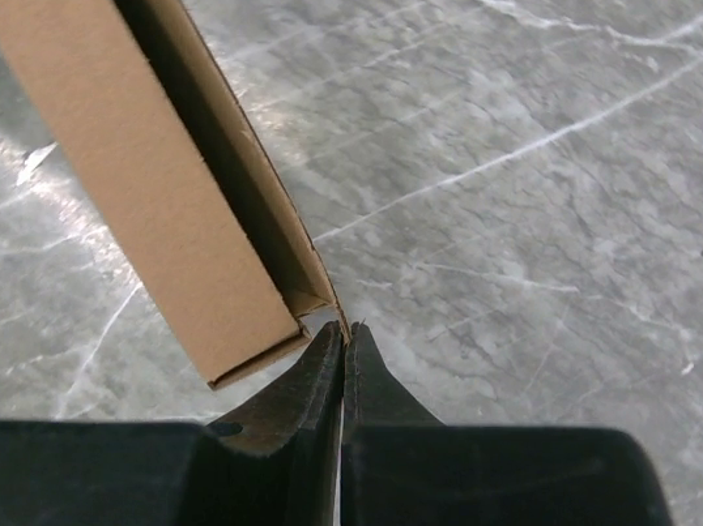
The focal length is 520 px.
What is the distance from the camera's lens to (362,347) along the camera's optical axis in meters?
0.121

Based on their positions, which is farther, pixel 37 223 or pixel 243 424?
pixel 37 223

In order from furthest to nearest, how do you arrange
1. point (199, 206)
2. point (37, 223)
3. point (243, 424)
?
1. point (37, 223)
2. point (199, 206)
3. point (243, 424)

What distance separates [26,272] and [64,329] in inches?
1.39

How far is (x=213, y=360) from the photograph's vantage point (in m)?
0.140

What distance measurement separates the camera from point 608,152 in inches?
11.20

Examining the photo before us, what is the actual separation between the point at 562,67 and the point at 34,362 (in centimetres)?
32.4

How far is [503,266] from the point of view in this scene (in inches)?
11.11

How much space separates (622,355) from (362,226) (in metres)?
0.166

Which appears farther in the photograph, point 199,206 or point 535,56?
point 535,56

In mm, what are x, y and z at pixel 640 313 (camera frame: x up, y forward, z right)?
(-29, 288, 166)

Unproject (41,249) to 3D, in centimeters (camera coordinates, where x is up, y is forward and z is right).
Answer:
(0.7, 26.7, -16.0)

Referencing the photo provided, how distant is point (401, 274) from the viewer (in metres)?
0.279

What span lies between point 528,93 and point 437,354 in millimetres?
152

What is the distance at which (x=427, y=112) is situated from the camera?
0.278 metres

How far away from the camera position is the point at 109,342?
27.0 centimetres

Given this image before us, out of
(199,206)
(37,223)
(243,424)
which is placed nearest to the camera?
(243,424)

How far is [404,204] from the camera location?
278 mm

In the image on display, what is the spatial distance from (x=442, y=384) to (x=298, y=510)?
236 millimetres

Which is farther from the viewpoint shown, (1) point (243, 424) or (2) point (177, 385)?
(2) point (177, 385)

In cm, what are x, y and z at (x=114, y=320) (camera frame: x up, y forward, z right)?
(-3.0, 27.0, -12.4)

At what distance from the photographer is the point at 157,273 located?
0.449 feet

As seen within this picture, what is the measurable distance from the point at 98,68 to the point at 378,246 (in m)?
0.171
